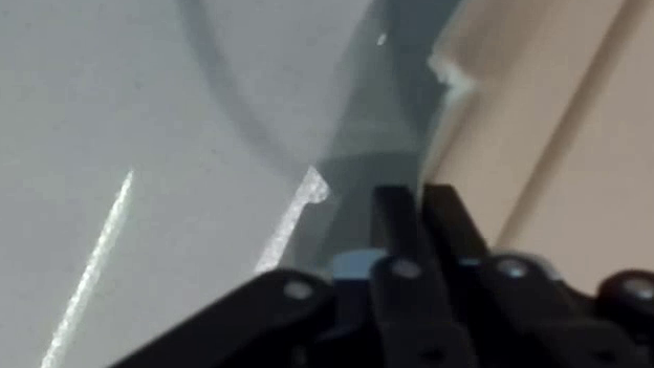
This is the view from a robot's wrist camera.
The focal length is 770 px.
[request] How far is the spot at pixel (x=310, y=198) from where the picture was taken? Round it. Tell me briefly.
[reply] Somewhere near 8 inches.
[request] The spot at pixel (x=331, y=327) is how far from the camera? Round it. Tell me briefly.
[reply] Somewhere near 5 inches.
[request] Give an estimate of the distance between the spot at pixel (x=319, y=163) and the spot at pixel (x=306, y=251). Round it. Tell me briefly.
[reply] Around 1 inch.
[request] How much distance separates the camera from the spot at pixel (x=280, y=49)? Round it. Tell me briefly.
[reply] Around 7 inches.
